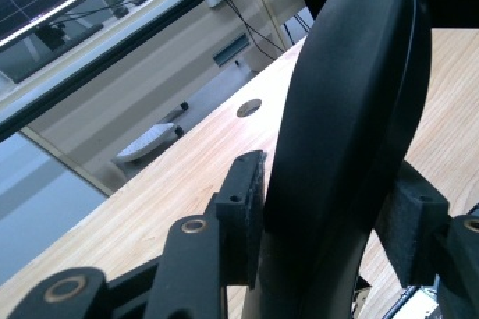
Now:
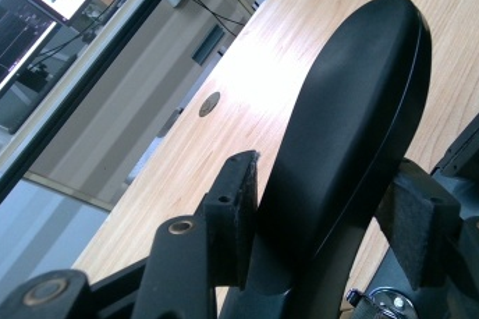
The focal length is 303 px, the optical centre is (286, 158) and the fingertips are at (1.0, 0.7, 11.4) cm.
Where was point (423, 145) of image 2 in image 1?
[462, 188]
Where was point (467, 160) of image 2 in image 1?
out of view
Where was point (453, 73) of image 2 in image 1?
out of view
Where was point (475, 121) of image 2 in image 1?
out of view
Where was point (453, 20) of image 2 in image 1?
out of view
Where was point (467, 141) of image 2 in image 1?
out of view
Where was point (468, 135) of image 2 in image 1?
out of view
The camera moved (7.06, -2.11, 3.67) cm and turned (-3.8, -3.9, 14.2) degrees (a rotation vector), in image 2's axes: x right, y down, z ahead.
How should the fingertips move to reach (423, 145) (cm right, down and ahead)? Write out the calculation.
In image 1: (462, 188)
Lens distortion: small
Without the rotation = (462, 188) rotated by (3.8, 3.9, -14.2) degrees = (490, 120)
Parallax in x = 490 - 423 = 67 px
Pixels from centre = 490 - 286 = 204 px
Depth = (focal length · move right - pixels from centre · move ahead) / parallax = (303 · 7.06 - 204 · 3.67) / 67 = (2139.18 - 748.68) / 67 = 1390.5 / 67 = 20.8 cm
Right of the camera = (x - centre x) · depth / focal length = (423 - 286) · 20.8 / 303 = 9.4 cm
Down from the camera = (y - centre y) · depth / focal length = (145 - 158) · 20.8 / 303 = -0.9 cm
Offset = (right, down, depth) - fingertips = (9.4, -0.9, 20.8) - (1.0, 0.7, 11.4) = (8.4, -1.6, 9.4) cm
Would closing now pinch that exact spot? no
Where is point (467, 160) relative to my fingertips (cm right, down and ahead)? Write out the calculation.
In image 1: out of view, so can't triangulate
Depth ≈ 14.0 cm
Right of the camera = (x - centre x) · depth / focal length = (467 - 286) · 14.0 / 303 = 8.4 cm
Down from the camera = (y - centre y) · depth / focal length = (160 - 158) · 14.0 / 303 = 0.1 cm
Offset = (right, down, depth) - fingertips = (8.4, 0.1, 14.0) - (1.0, 0.7, 11.4) = (7.4, -0.6, 2.6) cm
Would closing now pinch that exact spot? no
